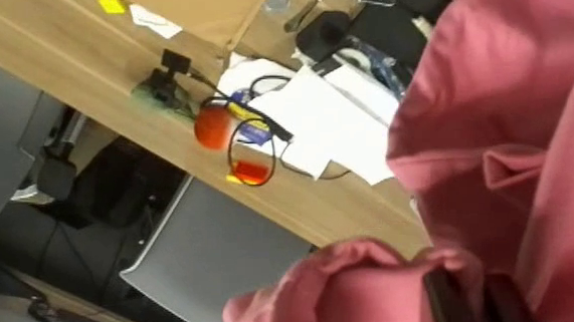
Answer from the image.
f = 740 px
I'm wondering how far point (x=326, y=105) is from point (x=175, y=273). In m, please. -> roughly 0.69 metres
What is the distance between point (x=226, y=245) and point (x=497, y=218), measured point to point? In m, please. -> roughly 1.63 metres
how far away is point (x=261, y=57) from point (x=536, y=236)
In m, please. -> roughly 1.07 metres
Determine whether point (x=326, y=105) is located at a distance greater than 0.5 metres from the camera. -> yes
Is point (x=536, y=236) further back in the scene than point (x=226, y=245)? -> no
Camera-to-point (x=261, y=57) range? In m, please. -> roughly 1.21 metres
